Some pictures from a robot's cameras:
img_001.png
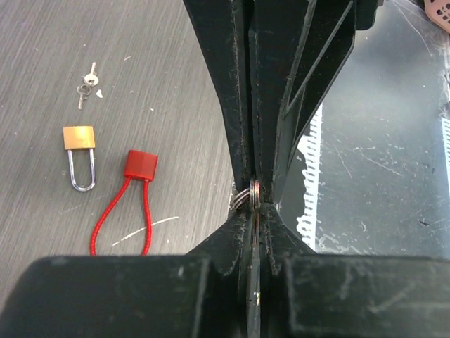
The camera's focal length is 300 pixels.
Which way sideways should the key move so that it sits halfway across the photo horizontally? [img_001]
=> Right.
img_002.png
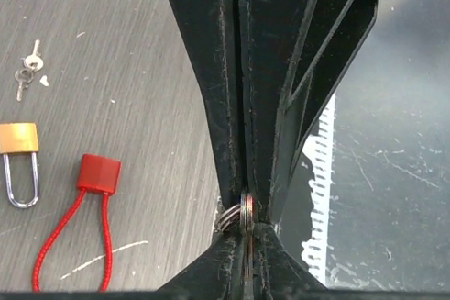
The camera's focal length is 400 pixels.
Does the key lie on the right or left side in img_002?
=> Left.
